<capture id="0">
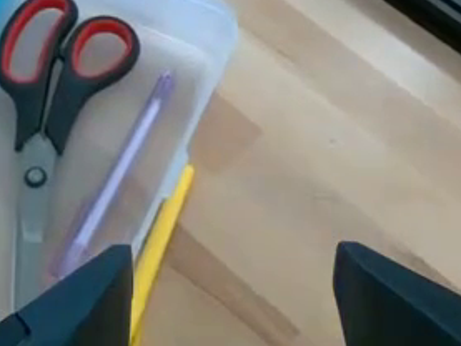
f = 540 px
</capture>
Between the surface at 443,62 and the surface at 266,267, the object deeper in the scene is the surface at 443,62.
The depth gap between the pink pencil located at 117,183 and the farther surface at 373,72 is 0.06m.
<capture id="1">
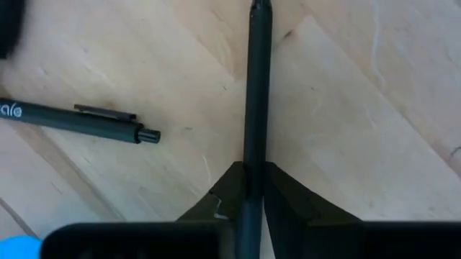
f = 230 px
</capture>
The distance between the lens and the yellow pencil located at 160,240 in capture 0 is 0.27m.
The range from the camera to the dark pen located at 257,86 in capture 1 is 0.09m.
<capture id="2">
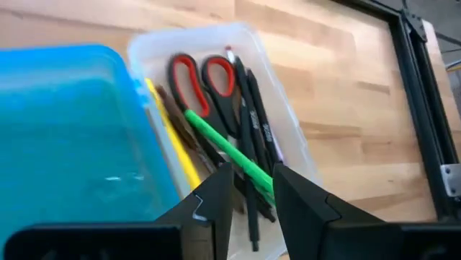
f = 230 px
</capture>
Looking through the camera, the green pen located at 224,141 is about 0.21m away.
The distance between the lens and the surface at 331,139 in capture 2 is 0.31m.
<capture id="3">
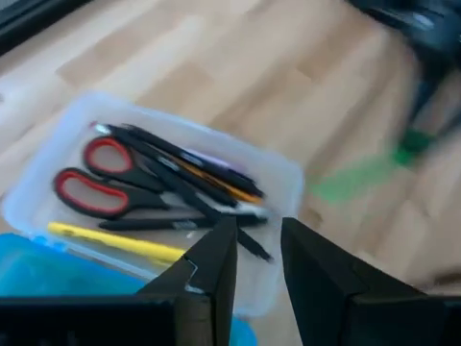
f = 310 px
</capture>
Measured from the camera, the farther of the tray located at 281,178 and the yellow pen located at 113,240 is the tray.
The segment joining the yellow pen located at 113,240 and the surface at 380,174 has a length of 0.26m.
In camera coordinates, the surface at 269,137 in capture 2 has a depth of 0.25m.
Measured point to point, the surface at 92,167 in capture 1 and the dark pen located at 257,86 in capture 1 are 0.09m apart.
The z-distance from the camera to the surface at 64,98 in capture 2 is 0.18m.
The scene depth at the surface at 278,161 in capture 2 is 0.25m.
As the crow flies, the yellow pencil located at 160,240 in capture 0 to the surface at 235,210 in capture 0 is 0.04m.
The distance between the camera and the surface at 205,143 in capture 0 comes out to 0.30m.
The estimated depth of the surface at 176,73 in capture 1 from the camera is 0.10m.
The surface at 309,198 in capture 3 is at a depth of 0.30m.
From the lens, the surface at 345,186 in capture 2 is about 0.30m away.
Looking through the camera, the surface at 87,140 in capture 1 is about 0.11m away.
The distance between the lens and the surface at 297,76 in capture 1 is 0.10m.
